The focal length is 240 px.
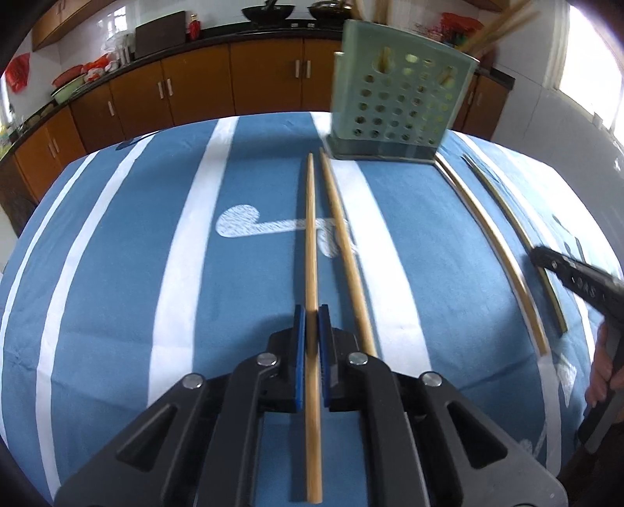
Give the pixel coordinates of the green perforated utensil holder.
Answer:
(398, 105)

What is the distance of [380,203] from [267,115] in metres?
0.222

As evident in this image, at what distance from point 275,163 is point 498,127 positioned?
2.084m

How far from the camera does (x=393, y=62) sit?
0.146m

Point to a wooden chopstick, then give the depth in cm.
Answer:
[311,234], 16.1 cm

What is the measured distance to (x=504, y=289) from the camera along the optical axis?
147 millimetres

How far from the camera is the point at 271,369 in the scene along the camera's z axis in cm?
7.4

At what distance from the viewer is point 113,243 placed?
0.153m

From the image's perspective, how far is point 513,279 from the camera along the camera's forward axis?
15.2 centimetres

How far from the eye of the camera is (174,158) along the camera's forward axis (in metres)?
0.227

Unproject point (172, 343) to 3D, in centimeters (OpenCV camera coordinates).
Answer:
(-7.9, 5.1, 11.4)

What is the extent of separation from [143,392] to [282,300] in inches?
4.07

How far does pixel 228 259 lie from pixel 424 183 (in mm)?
198

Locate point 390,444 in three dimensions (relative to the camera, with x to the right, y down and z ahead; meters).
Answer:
(0.019, 0.046, 0.042)

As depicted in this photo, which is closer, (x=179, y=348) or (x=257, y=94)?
(x=179, y=348)

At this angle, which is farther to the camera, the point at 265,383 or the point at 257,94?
the point at 257,94

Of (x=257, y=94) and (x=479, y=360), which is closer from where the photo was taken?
(x=479, y=360)

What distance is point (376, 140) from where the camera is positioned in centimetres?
21.9

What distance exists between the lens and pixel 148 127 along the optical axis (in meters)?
1.055
